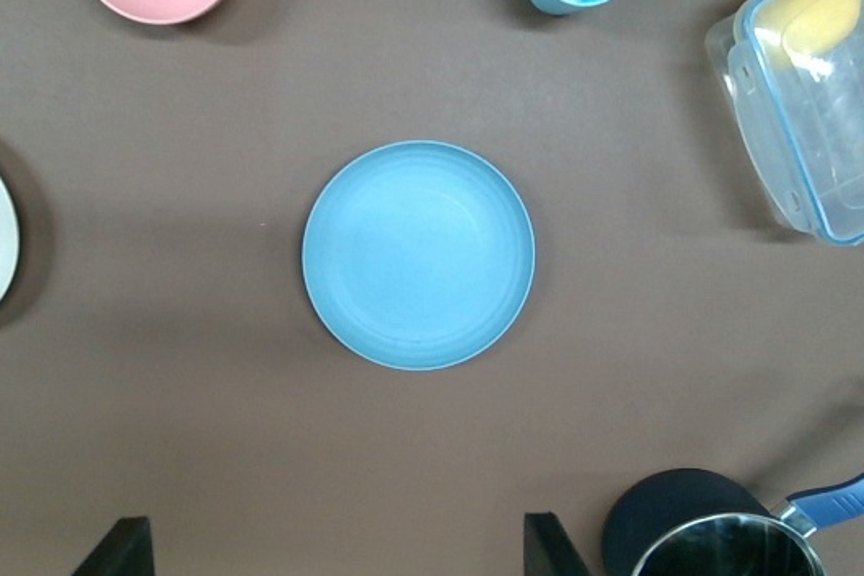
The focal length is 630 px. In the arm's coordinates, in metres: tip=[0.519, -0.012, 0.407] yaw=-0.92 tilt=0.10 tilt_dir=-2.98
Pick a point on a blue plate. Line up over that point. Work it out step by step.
Blue plate: pixel (419, 234)
Going straight down, the gripper lands at: (387, 265)
Gap right in the picture ~ 0.028 m
Gap up in the picture ~ 0.027 m
Picture right, in the arm's axes = (cos(yaw), sin(yaw)) = (cos(-0.92), sin(-0.92)) = (0.606, -0.796)
Picture up, in the arm's axes = (-sin(yaw), cos(yaw)) = (0.796, 0.606)
Move = gap right * picture right + gap up * picture up = 0.028 * (0.606, -0.796) + 0.027 * (0.796, 0.606) = (0.038, -0.006) m
New position = tip + move = (0.519, -0.012) + (0.038, -0.006) = (0.557, -0.018) m
Distance to move = sqrt(0.038**2 + (-0.006)**2) = 0.038 m
Lined up before moving (within 0.02 m)? 0.038 >= 0.02, so no
